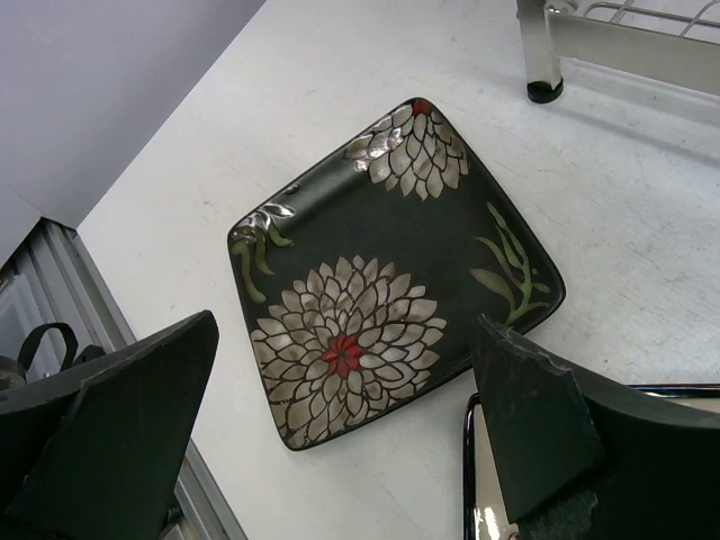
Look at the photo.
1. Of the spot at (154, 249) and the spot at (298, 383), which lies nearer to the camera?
The spot at (298, 383).
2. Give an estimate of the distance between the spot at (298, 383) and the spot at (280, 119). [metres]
Approx. 0.259 m.
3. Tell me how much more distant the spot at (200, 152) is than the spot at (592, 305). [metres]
Approx. 0.214 m.
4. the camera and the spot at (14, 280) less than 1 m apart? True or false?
True.
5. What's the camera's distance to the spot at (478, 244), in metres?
Approx. 0.276 m.
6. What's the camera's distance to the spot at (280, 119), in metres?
Approx. 0.422 m.
